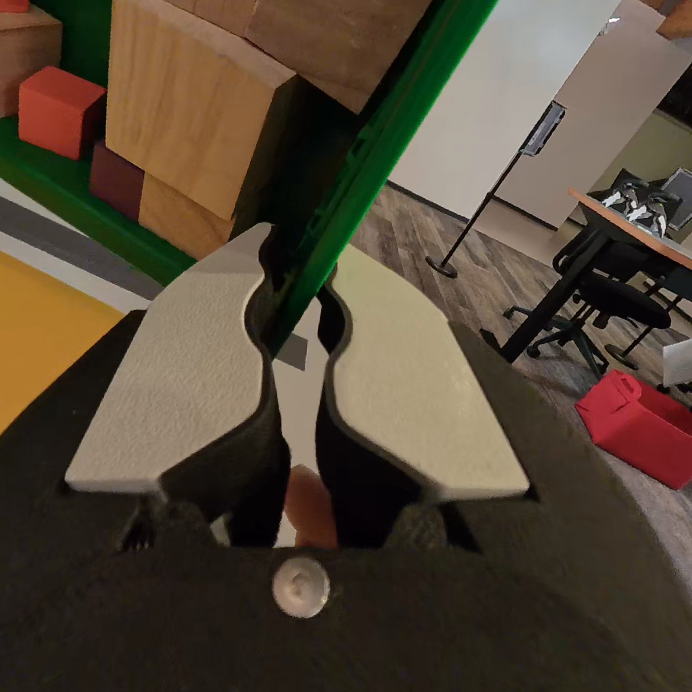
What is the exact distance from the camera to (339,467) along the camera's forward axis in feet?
0.25

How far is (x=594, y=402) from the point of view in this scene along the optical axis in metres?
2.38

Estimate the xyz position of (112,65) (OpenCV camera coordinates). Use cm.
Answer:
(-7.1, -8.6, 12.1)

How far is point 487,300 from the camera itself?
3.16m

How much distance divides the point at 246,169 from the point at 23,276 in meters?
0.12

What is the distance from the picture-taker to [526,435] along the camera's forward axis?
0.08 metres

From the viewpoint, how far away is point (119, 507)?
62mm

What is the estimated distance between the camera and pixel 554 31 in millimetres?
3752

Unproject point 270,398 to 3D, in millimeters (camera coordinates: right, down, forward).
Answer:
(-13, 8, 77)

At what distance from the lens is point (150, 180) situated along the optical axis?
148mm

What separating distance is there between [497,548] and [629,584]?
15mm

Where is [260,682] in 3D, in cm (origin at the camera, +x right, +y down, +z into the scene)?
(-0.9, 3.0, 4.8)

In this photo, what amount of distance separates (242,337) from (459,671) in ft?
0.19

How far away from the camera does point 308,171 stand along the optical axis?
153mm

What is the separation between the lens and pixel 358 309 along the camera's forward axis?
0.10 metres
